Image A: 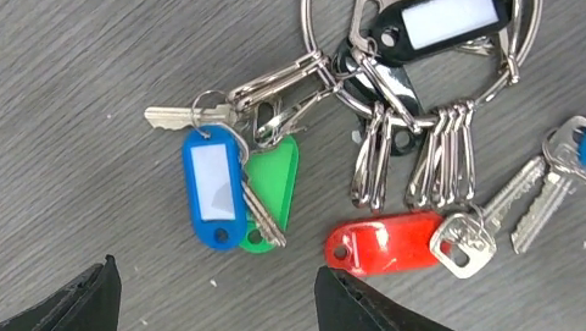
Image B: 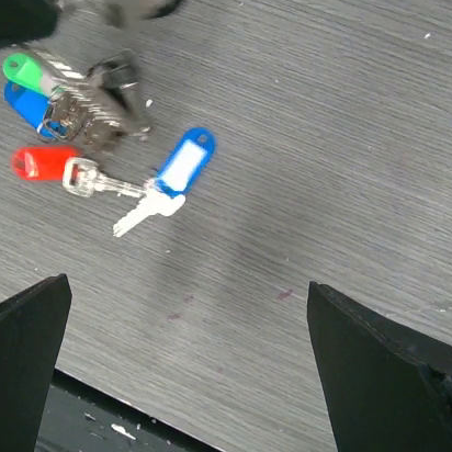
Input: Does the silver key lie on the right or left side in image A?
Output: Right.
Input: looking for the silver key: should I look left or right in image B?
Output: Left.
